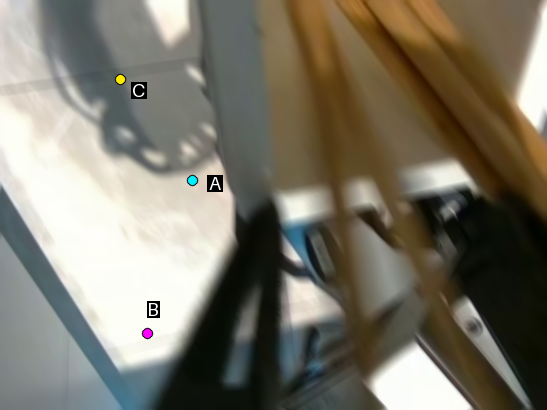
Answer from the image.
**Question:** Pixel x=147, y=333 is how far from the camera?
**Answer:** It's 1069 mm away.

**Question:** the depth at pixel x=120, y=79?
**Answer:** Estimated at 716 mm.

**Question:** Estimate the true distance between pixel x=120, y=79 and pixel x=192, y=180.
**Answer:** I get 192 mm.

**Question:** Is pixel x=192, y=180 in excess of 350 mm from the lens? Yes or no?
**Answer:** yes

